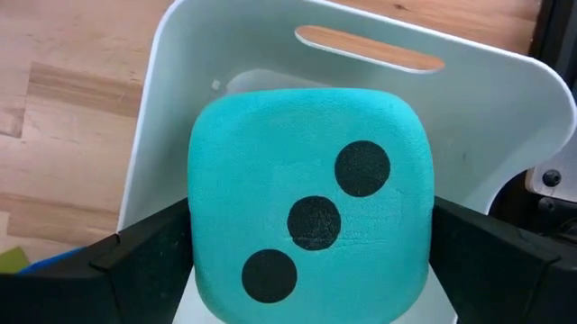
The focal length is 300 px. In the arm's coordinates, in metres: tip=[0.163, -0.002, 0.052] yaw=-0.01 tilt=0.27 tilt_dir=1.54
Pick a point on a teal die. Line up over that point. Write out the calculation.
Teal die: at (310, 198)
Going straight down, the gripper lands at: (315, 210)
Error right in the image: about -0.004 m
Error up in the image: about 0.009 m
Image right, in the arm's axes = (cos(yaw), sin(yaw)) = (cos(-0.01), sin(-0.01)) = (1.000, -0.010)
Image up, in the arm's axes = (-sin(yaw), cos(yaw)) = (0.010, 1.000)
Move = error right * image right + error up * image up = -0.004 * (1.000, -0.010) + 0.009 * (0.010, 1.000) = (-0.004, 0.009) m
New position = tip + move = (0.163, -0.002) + (-0.004, 0.009) = (0.159, 0.007) m
Length of the move = sqrt((-0.004)^2 + 0.009^2) = 0.010 m
Lined up before moving (within 0.02 m)? 0.010 < 0.02, so yes
